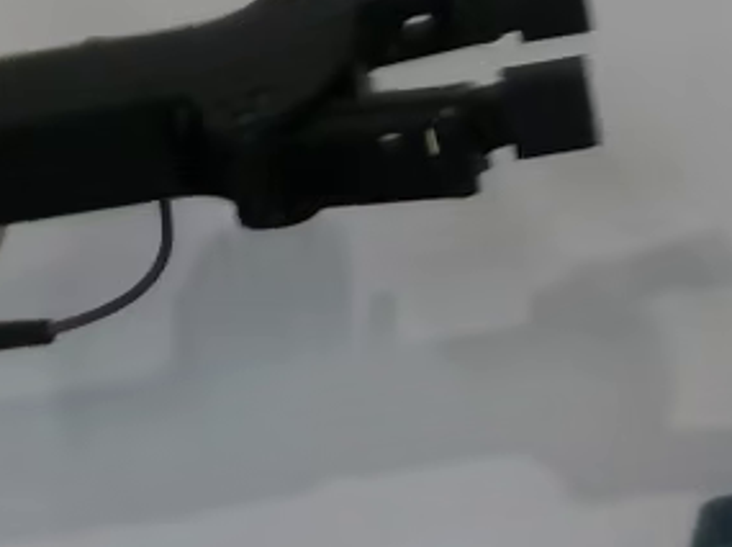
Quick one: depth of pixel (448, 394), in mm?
452 mm
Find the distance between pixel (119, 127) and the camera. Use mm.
345 mm
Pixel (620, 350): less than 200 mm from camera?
no
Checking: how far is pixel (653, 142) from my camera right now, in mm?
507 mm
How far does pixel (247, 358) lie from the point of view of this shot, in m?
0.488 m
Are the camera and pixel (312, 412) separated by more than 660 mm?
no
